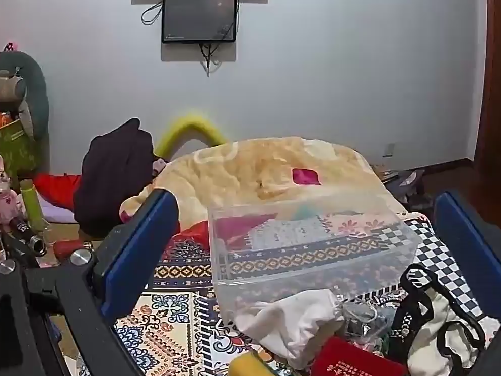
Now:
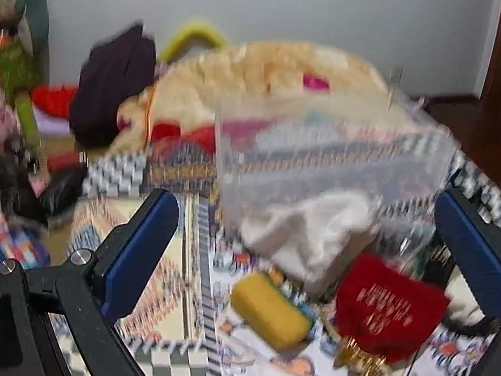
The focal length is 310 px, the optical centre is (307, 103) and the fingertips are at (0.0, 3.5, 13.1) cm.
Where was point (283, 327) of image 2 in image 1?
out of view
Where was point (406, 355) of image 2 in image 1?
out of view
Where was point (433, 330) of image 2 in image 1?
out of view
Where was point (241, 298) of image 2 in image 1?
[237, 372]
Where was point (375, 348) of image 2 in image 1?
out of view
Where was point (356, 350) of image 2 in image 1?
out of view
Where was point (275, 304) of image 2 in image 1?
out of view
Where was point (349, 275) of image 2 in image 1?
[320, 354]
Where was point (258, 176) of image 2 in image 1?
[249, 274]
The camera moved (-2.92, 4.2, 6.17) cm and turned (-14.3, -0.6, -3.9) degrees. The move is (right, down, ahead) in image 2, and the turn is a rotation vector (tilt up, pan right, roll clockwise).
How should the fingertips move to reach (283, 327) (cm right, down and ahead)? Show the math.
Same point in image 1: out of view, so can't triangulate
Estimated depth ≈ 17.0 cm
Right of the camera ≈ -1.6 cm
Down from the camera ≈ 15.2 cm
From the fingertips = (right, down, depth) − fingertips = (-1.6, 15.2, 17.0) − (0.0, 3.5, 13.1) = (-1.6, 11.7, 3.9) cm
Between the fingers? no
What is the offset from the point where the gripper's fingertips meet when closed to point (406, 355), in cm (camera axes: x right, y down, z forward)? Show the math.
Same point in image 1: out of view, so can't triangulate
Estimated depth ≈ 15.2 cm
Right of the camera ≈ 6.8 cm
Down from the camera ≈ 17.2 cm
From the fingertips = (right, down, depth) − fingertips = (6.8, 17.2, 15.2) − (0.0, 3.5, 13.1) = (6.8, 13.7, 2.1) cm
Between the fingers? no
